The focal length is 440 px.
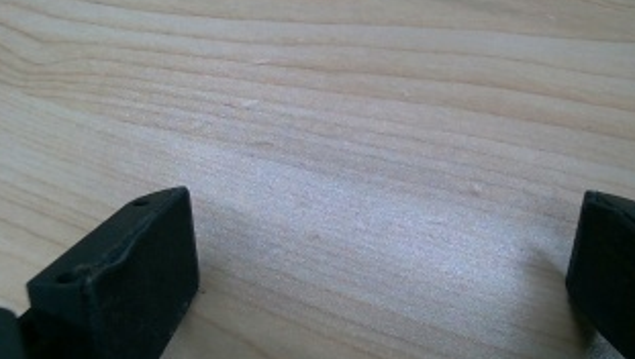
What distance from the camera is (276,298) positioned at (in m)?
0.10

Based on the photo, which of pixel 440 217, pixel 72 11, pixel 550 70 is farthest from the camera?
pixel 72 11

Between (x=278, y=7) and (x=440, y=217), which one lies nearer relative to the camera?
(x=440, y=217)

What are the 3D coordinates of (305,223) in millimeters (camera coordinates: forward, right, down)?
(107, -3, 11)

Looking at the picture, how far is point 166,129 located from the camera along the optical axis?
0.399ft

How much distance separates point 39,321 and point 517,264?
92mm

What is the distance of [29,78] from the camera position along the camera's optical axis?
13.3 centimetres

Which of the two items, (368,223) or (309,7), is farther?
(309,7)

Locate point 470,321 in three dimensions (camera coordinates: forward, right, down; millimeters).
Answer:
(93, 33, 31)

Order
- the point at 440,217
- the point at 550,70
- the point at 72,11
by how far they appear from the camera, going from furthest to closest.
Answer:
1. the point at 72,11
2. the point at 550,70
3. the point at 440,217

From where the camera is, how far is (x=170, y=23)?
14.1 cm

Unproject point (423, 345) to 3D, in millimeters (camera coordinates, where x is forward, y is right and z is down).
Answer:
(91, 23, 35)

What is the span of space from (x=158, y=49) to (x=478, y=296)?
4.43 inches

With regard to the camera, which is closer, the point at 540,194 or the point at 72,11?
the point at 540,194

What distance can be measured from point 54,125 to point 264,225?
0.217 ft

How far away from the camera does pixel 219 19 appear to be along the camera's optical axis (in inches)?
5.55

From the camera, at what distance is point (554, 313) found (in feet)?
0.30

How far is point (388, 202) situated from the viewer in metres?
0.11

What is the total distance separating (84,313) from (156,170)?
0.196 ft

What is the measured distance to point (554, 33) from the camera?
0.13 meters

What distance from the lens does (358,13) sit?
0.14 meters

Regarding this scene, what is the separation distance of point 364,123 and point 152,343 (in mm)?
74

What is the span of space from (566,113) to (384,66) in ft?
0.17
